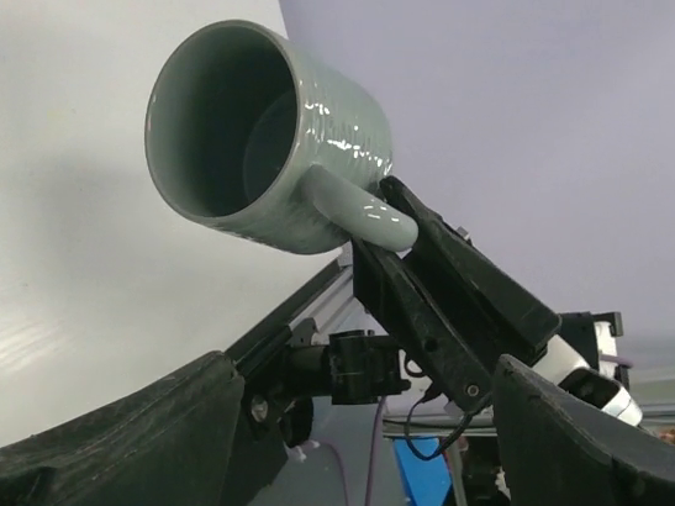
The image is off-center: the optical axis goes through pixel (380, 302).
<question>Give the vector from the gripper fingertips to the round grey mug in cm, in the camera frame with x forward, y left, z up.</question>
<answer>[13.8, 5.5, 10.8]</answer>
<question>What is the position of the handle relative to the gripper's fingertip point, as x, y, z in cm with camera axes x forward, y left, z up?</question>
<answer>[6.7, 0.3, 5.3]</answer>
